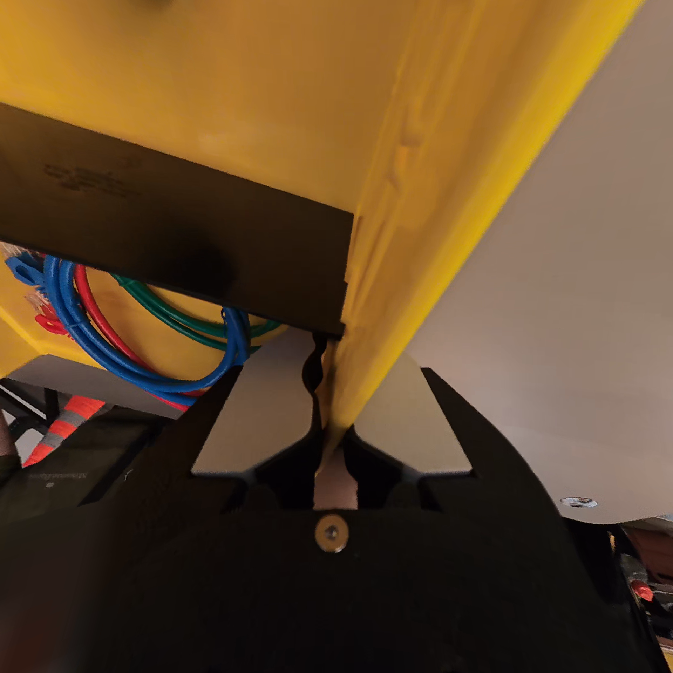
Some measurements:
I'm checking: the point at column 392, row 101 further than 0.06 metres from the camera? yep
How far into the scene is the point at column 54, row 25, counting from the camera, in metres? 0.109 metres
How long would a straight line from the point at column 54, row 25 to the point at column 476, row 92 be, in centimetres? 16.9 centimetres
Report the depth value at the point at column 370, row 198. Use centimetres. 10.8 centimetres
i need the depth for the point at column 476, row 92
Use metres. 0.041 metres
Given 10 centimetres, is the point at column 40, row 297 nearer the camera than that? nope
